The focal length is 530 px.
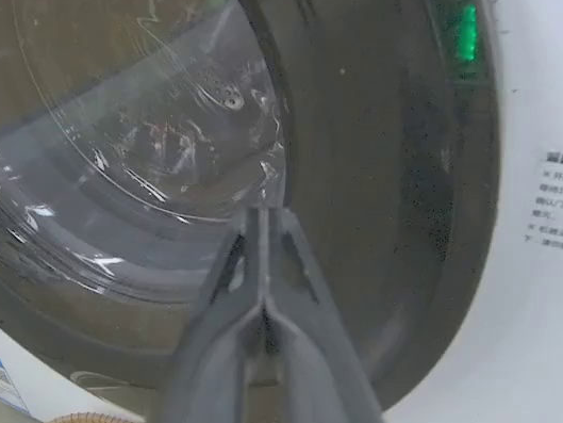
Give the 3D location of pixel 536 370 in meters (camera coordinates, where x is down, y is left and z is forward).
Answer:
(0.083, -0.134, 0.280)

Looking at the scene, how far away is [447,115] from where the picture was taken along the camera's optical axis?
187mm

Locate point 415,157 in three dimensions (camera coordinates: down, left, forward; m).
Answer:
(-0.021, -0.051, 0.201)

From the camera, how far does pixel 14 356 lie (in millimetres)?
563

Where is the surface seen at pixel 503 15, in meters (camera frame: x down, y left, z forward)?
(-0.073, -0.083, 0.196)

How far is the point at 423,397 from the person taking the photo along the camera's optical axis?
1.077 feet

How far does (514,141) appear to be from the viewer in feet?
0.719

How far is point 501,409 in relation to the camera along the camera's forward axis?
0.306 metres

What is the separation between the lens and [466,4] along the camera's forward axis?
0.169 m

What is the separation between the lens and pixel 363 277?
0.244m

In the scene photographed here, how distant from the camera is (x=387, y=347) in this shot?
25.4cm

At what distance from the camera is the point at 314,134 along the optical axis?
225 millimetres
